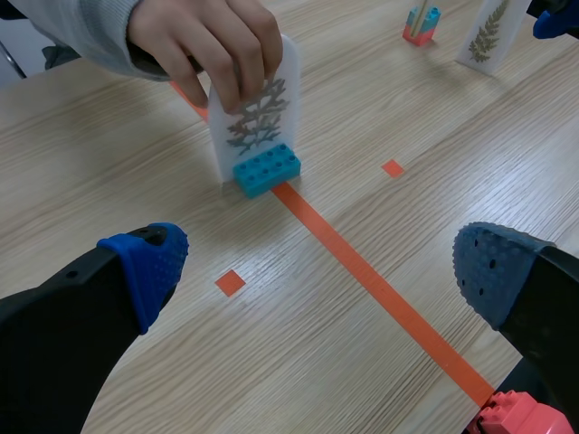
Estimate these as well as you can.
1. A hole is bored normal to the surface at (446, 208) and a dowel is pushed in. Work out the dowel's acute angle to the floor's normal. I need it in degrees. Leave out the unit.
0
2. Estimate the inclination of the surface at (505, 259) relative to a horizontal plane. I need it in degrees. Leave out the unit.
85
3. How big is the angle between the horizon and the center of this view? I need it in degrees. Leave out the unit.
58
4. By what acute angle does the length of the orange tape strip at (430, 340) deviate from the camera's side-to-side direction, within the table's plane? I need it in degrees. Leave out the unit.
50
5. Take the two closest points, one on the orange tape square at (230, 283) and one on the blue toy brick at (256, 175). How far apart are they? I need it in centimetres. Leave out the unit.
7.7
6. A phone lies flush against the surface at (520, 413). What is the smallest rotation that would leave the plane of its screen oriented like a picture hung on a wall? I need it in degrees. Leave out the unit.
82
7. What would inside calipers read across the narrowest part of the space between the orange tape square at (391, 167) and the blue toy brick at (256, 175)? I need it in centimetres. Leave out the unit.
9.4
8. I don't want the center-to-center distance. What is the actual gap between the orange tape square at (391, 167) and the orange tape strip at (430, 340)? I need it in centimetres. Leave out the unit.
9.9
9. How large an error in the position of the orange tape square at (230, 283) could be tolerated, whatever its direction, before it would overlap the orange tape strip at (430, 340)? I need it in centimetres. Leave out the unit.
8.2
